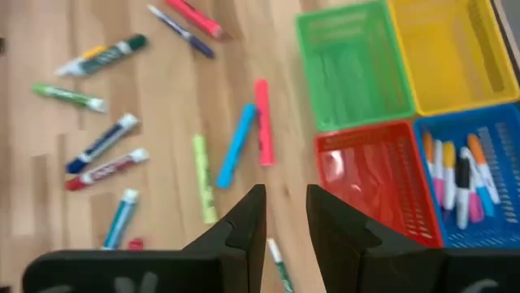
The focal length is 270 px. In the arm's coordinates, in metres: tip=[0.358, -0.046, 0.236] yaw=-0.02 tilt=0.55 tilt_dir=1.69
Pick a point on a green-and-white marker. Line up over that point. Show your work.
Green-and-white marker: pixel (280, 260)
Spot straight below the gripper: (284, 195)
Offset right in the picture ≈ -0.005 m
Offset up in the picture ≈ -0.081 m
Picture right, in the arm's axes = (cos(yaw), sin(yaw)) = (cos(-0.02), sin(-0.02)) = (1.000, -0.020)
Picture up, in the arm's axes = (-sin(yaw), cos(yaw)) = (0.020, 1.000)
Move = offset right · picture right + offset up · picture up = -0.005 · (1.000, -0.020) + (-0.081) · (0.020, 1.000) = (-0.007, -0.081) m
New position = tip + move = (0.358, -0.046) + (-0.007, -0.081) = (0.351, -0.127) m
Distance to move = √((-0.007)² + (-0.081)²) = 0.081 m
Lined up already (within 0.02 m)? 0.081 ≥ 0.02, so no
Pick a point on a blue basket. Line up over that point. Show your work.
Blue basket: pixel (471, 174)
Spot straight below the gripper: (284, 195)
Offset right in the picture ≈ 0.231 m
Offset up in the picture ≈ 0.027 m
Picture right, in the arm's axes = (cos(yaw), sin(yaw)) = (cos(-0.02), sin(-0.02)) = (1.000, -0.020)
Picture up, in the arm's axes = (-sin(yaw), cos(yaw)) = (0.020, 1.000)
Move = offset right · picture right + offset up · picture up = 0.231 · (1.000, -0.020) + 0.027 · (0.020, 1.000) = (0.232, 0.022) m
New position = tip + move = (0.358, -0.046) + (0.232, 0.022) = (0.590, -0.024) m
Distance to move = √(0.232² + 0.022²) = 0.233 m
Lined up already (within 0.02 m)? 0.233 ≥ 0.02, so no
